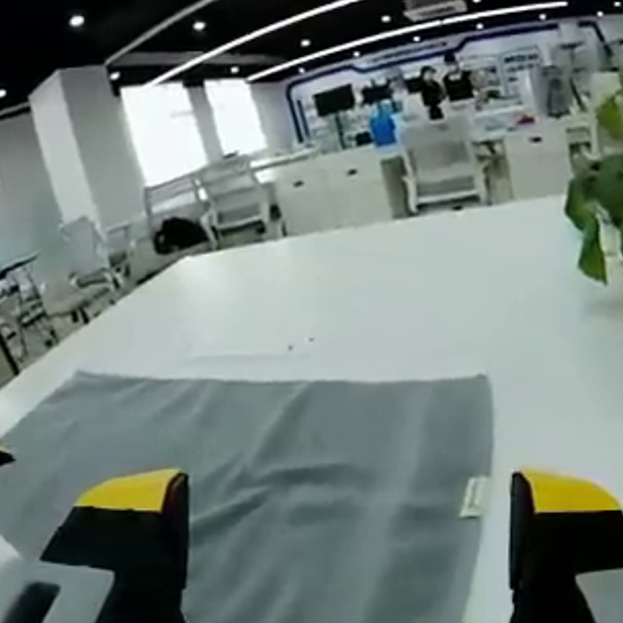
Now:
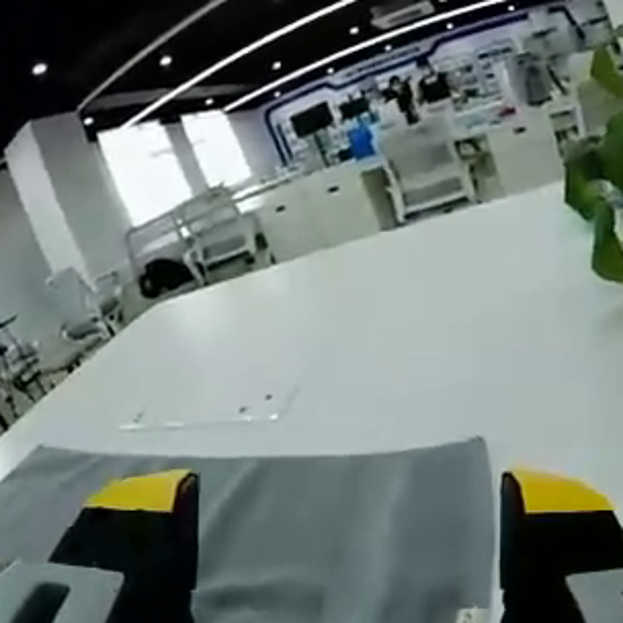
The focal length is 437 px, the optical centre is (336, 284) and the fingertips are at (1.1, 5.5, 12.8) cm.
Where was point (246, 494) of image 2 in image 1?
[303, 405]
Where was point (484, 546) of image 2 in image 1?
[488, 441]
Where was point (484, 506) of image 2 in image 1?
[487, 418]
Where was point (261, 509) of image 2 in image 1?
[316, 415]
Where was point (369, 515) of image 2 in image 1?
[404, 420]
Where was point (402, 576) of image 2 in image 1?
[429, 459]
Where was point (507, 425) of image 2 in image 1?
[504, 369]
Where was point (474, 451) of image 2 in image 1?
[480, 384]
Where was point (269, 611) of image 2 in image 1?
[328, 484]
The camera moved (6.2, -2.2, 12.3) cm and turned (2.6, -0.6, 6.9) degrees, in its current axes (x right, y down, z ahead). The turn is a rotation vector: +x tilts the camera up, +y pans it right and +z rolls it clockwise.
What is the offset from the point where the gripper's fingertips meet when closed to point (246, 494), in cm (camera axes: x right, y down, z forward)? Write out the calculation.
Same point in image 1: (303, 405)
Lens distortion: too large to triangulate
Depth by eye ≈ 34.3 cm
Right of the camera ≈ -7.8 cm
Down from the camera ≈ 18.4 cm
From the fingertips = (right, down, depth) − fingertips = (-7.8, 18.4, 34.3) − (1.1, 5.5, 12.8) = (-8.9, 12.9, 21.5) cm
Between the fingers? no
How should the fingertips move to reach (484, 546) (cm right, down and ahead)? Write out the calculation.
Same point in image 1: (488, 441)
Lens distortion: too large to triangulate
Depth by eye ≈ 21.8 cm
Right of the camera ≈ 8.9 cm
Down from the camera ≈ 15.8 cm
From the fingertips = (right, down, depth) − fingertips = (8.9, 15.8, 21.8) − (1.1, 5.5, 12.8) = (7.8, 10.3, 9.0) cm
Between the fingers? no
